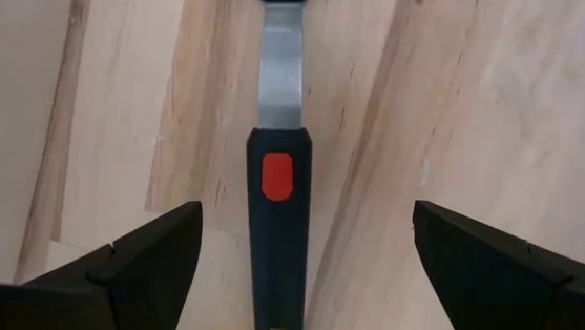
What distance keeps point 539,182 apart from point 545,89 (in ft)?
0.137

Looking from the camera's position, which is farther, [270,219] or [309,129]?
[309,129]

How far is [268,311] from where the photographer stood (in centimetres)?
15.2

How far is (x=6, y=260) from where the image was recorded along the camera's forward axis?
172 millimetres

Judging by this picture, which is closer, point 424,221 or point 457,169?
point 424,221

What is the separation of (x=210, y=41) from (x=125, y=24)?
4.1 centimetres

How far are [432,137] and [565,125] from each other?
59mm

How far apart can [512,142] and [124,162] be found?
182mm

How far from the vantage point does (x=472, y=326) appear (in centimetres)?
8.2

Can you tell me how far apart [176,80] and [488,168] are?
0.150 meters

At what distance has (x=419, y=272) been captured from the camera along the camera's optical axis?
16.7 centimetres

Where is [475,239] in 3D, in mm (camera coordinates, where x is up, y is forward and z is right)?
(-17, 78, 41)

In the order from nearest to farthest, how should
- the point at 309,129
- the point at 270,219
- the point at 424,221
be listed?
the point at 424,221 < the point at 270,219 < the point at 309,129

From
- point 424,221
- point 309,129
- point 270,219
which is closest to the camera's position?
point 424,221

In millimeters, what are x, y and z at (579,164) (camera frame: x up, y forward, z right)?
(0, 158, 130)

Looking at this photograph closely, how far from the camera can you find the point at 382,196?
0.532 ft

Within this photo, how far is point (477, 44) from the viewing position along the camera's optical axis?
0.151 meters

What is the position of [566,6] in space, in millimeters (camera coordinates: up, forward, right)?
(68, 147, 117)

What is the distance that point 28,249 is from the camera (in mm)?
171

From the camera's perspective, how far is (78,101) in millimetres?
158

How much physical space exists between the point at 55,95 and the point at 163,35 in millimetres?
61

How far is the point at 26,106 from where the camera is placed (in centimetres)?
15.9

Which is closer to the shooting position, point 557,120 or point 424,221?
point 424,221
